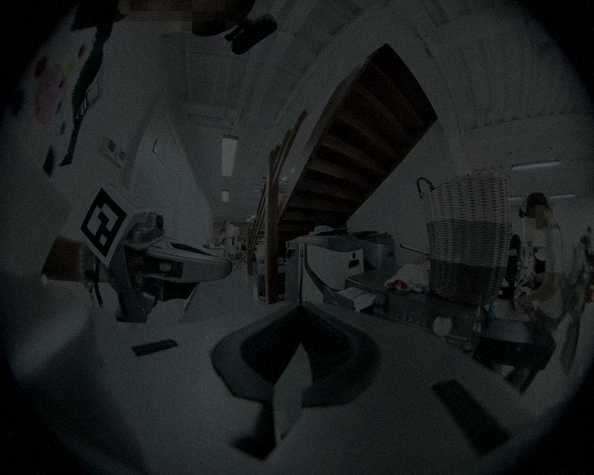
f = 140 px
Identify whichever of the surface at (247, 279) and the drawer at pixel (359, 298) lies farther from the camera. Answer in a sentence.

My answer is the surface at (247, 279).

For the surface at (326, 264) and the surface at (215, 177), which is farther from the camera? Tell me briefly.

Probably the surface at (215, 177).

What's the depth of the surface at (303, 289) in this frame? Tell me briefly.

1.12 metres, roughly.

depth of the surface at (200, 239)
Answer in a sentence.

I'd estimate 2.87 metres.

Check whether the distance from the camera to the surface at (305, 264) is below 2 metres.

yep

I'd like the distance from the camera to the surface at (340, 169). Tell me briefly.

Somewhere near 1.56 metres.

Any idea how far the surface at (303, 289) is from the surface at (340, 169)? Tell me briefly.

Straight line: 1.39 metres.

